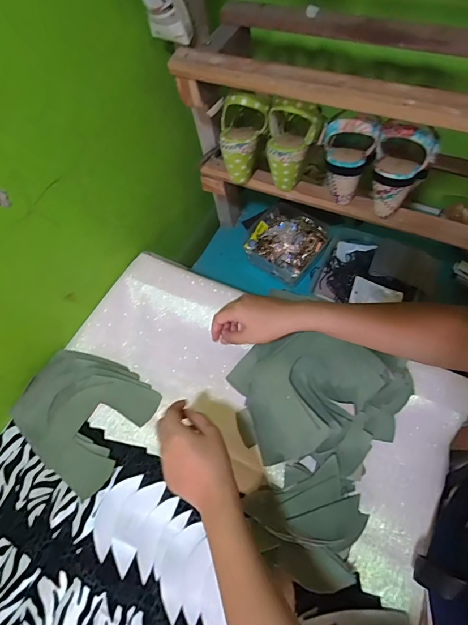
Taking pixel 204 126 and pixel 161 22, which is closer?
pixel 161 22

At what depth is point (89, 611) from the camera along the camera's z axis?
483 mm

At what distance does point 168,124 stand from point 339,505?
2.251 feet

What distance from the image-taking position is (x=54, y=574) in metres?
0.502

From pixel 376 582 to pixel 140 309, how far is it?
515mm

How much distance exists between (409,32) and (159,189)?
0.510m

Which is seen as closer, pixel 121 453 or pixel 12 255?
pixel 12 255

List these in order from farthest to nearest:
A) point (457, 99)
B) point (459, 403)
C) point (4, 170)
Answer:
point (459, 403) → point (4, 170) → point (457, 99)

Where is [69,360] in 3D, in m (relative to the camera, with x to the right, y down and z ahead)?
(-0.265, 0.074, 0.628)

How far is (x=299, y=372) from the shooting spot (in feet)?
1.739

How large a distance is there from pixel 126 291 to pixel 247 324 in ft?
1.007

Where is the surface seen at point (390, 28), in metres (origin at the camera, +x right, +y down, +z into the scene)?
(0.226, -0.410, 0.470)

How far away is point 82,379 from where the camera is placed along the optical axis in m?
0.617

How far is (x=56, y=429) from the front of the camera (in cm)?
58.5

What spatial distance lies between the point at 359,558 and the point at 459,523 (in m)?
0.141

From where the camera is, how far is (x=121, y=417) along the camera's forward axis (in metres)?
0.589

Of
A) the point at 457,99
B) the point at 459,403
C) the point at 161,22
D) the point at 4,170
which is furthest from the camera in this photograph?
the point at 459,403

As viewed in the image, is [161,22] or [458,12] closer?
[161,22]

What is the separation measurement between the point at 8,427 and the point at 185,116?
0.608 m

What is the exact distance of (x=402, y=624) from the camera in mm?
444

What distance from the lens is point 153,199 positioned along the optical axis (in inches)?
29.23

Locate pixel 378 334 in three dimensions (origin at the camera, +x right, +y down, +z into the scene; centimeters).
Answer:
(17.0, 2.4, 42.0)

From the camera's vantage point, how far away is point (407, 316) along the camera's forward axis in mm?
404
